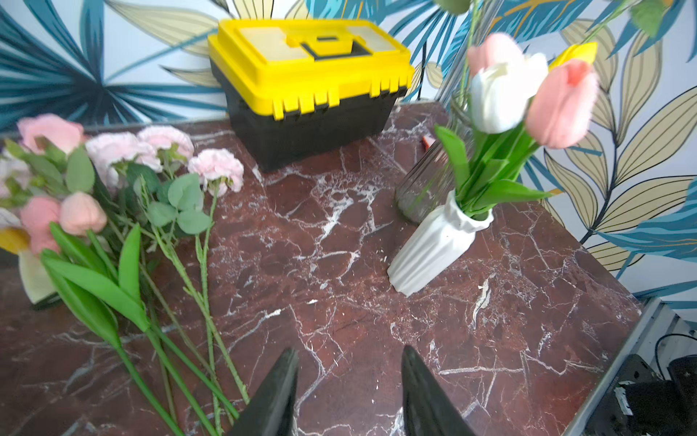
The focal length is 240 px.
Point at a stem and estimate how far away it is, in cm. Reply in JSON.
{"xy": [136, 377], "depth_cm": 24.9}
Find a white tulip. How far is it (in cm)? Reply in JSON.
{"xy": [504, 85], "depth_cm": 15.1}
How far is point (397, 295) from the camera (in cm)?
39.1
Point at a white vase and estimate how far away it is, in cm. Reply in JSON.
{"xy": [446, 232], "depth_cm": 27.8}
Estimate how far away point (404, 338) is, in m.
0.355
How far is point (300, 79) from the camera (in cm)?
35.8
